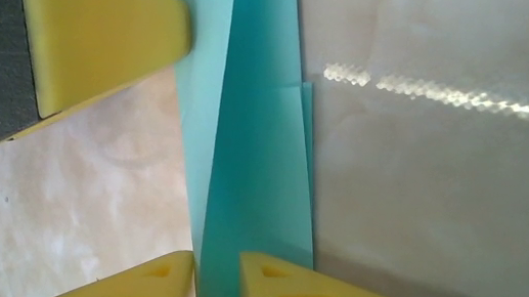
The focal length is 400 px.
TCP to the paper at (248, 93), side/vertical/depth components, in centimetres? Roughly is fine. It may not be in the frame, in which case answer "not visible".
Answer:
Right by 1 cm, up by 4 cm, forward by 2 cm.
